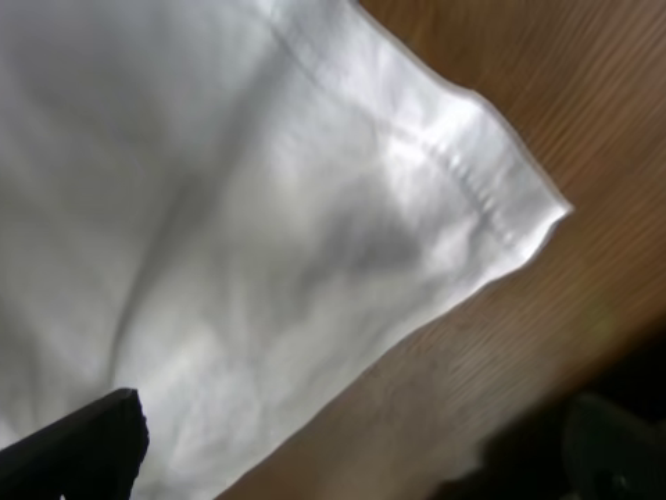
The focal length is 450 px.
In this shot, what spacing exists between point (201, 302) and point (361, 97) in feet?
0.380

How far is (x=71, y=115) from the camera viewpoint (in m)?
0.156

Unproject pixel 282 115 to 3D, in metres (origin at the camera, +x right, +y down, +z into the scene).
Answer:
(-0.015, -0.040, 0.136)

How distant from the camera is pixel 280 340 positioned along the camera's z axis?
20.0 cm

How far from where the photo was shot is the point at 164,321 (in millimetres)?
212

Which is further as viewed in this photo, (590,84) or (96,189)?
(96,189)

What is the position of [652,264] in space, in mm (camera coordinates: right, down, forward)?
(100, 5, 134)

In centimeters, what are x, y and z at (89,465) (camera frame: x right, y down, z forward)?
(-4.1, 3.7, 7.8)

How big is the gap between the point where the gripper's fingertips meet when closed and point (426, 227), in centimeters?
7.1

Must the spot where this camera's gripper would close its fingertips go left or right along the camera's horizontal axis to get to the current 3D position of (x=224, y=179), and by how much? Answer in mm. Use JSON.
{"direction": "left", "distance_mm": 41}

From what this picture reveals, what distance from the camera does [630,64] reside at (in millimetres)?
105

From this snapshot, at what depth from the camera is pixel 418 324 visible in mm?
173

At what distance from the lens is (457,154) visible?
12.8 centimetres

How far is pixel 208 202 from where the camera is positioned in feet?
0.534

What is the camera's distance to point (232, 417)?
0.251m

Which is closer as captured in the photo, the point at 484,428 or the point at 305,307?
the point at 305,307

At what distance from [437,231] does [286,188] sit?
5.2cm

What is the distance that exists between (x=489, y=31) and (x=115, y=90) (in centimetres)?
11.3

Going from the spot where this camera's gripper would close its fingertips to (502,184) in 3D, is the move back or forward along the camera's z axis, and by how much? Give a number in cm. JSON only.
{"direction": "forward", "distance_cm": 3.5}

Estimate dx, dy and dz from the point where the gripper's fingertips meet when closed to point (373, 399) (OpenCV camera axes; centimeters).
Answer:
(1.5, 3.5, 11.5)

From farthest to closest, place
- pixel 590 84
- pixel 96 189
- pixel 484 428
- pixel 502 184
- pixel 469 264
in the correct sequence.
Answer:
pixel 484 428 > pixel 96 189 > pixel 469 264 > pixel 502 184 > pixel 590 84

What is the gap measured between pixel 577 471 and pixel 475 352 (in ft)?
0.288

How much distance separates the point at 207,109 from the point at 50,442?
4.01 inches

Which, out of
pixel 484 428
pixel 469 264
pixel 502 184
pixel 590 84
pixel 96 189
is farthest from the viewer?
pixel 484 428

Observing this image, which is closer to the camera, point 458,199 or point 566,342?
point 458,199

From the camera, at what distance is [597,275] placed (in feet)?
0.463

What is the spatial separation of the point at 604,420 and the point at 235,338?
158 millimetres
